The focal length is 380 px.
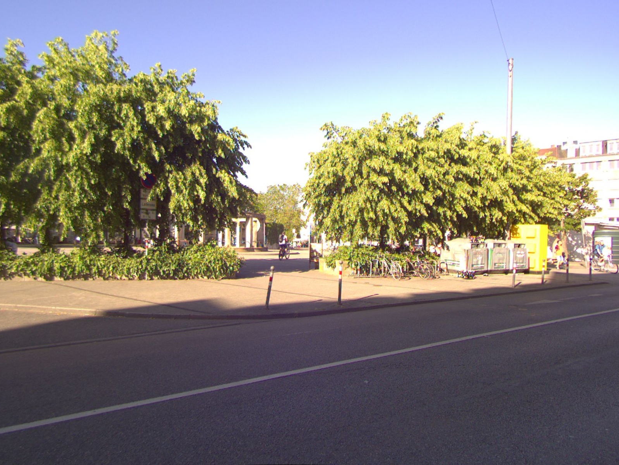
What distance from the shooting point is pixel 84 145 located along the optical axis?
35.1ft

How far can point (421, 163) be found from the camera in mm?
16690

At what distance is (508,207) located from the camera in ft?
67.4

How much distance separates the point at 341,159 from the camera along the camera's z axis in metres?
16.9

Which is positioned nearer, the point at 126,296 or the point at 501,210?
the point at 126,296

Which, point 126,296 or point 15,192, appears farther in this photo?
point 15,192

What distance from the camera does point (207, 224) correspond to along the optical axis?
1399 centimetres

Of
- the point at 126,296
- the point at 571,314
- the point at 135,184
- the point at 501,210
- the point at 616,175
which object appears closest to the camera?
the point at 571,314

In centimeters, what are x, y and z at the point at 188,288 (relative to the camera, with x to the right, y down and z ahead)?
(-354, 157, 1094)

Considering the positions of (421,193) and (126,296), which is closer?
(126,296)

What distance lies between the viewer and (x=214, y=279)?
42.6 feet

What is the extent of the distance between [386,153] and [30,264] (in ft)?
45.5

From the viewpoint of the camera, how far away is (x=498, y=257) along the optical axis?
18.4 meters

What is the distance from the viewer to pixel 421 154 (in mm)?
17187

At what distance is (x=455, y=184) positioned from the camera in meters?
17.9

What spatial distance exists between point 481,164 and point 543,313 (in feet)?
38.9

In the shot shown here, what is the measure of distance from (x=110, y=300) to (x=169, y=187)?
4538 millimetres

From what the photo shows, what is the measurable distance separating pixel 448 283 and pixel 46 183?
555 inches

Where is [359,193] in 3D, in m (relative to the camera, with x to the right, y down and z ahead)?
(1.98, -1.49, 15.35)

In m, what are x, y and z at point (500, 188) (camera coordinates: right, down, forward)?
(9.36, -2.07, 19.37)

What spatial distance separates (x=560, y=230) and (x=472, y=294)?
25.9 m

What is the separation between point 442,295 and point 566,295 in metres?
3.63

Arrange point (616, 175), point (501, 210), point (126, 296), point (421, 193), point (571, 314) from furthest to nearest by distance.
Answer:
point (616, 175)
point (501, 210)
point (421, 193)
point (126, 296)
point (571, 314)
